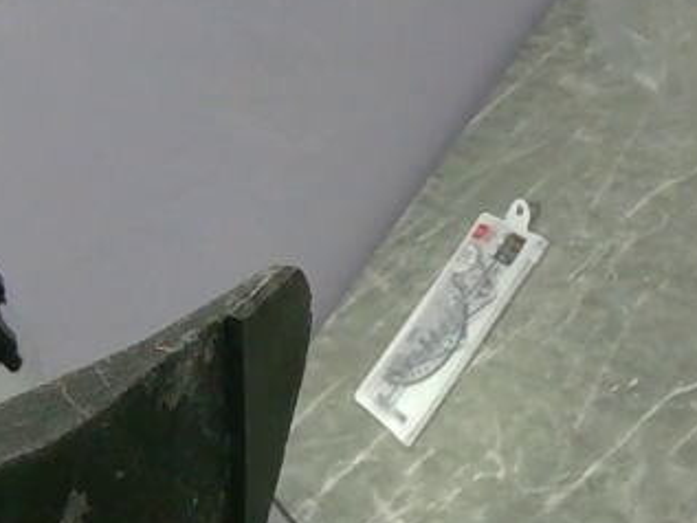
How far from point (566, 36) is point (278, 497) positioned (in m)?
0.442

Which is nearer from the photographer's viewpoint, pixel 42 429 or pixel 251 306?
pixel 42 429

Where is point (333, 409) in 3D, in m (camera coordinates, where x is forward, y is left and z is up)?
(0.765, 0.008, -0.113)

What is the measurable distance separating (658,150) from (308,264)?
0.316 meters

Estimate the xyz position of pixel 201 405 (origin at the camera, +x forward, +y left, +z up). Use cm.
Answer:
(11.2, 1.5, -1.6)

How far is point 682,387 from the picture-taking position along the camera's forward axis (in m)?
0.544

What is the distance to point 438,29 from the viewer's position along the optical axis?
817 millimetres

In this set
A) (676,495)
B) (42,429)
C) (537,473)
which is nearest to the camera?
(42,429)

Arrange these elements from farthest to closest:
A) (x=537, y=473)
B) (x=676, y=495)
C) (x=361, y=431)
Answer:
(x=361, y=431), (x=537, y=473), (x=676, y=495)

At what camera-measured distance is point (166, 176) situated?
29.67 inches

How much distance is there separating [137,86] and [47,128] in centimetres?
6.6

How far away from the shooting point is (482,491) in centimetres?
61.6

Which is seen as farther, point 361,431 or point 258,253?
point 258,253

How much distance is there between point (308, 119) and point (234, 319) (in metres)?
0.677

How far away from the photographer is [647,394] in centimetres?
55.9

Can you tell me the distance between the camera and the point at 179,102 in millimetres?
740

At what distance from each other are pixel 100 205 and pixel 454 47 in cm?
31.8

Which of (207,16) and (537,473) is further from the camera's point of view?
(207,16)

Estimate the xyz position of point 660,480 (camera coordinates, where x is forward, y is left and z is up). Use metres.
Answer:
(0.525, -0.176, -0.124)

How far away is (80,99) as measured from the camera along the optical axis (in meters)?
0.711

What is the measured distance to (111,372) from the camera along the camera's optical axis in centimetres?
10.8

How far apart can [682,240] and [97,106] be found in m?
0.420

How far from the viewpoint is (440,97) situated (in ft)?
2.752
